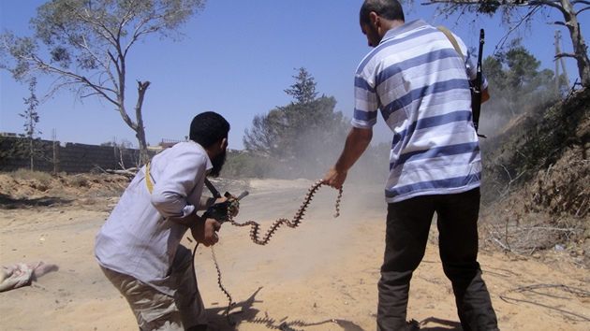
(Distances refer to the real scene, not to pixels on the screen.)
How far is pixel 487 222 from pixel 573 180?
3.73 feet

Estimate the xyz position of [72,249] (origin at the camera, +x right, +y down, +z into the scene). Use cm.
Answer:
(-290, 109, 605)

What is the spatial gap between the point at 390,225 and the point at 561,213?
4.24 m

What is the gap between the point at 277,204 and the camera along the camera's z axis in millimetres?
11211

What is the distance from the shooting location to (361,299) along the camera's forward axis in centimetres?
346

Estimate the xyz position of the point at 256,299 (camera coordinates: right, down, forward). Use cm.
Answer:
(-30, 105, 362)

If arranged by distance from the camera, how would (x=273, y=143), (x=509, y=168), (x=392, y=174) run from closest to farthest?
(x=392, y=174) < (x=509, y=168) < (x=273, y=143)

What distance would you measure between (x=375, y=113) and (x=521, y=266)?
9.24 ft

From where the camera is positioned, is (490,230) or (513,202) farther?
(513,202)

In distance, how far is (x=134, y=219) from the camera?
248 centimetres

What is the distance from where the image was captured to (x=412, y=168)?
225 cm

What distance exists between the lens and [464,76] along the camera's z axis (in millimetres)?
2340

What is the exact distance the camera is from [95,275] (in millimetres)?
4824

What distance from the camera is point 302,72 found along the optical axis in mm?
34719

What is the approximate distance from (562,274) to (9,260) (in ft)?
19.7

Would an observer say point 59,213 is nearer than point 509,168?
No

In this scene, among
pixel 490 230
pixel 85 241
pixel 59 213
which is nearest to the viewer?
pixel 490 230

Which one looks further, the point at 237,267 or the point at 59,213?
the point at 59,213

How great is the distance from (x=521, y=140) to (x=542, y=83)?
22703 mm

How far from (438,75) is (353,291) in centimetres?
198

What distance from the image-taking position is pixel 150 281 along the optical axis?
8.11 ft

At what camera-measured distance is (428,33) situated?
2.36 metres

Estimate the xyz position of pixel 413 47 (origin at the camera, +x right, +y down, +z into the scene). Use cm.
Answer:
(59, -59, 230)
